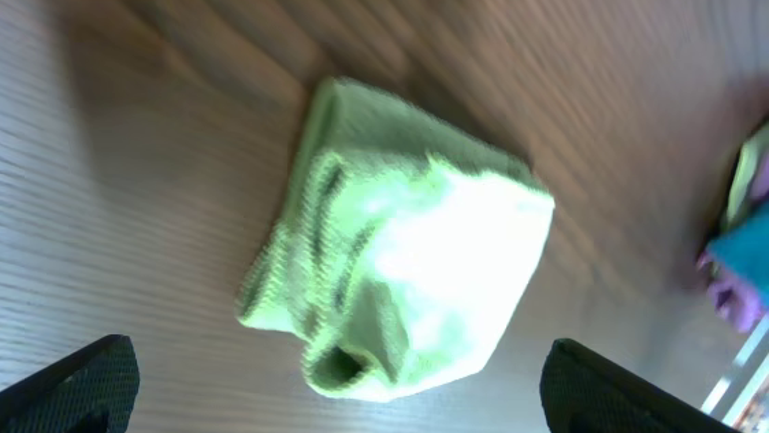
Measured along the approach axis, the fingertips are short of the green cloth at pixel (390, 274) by 7.3 cm.
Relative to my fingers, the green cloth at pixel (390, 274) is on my right.
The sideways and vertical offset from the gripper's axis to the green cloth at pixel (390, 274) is 2.2 cm to the right and 2.9 cm down.
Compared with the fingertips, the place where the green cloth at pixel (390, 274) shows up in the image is higher.
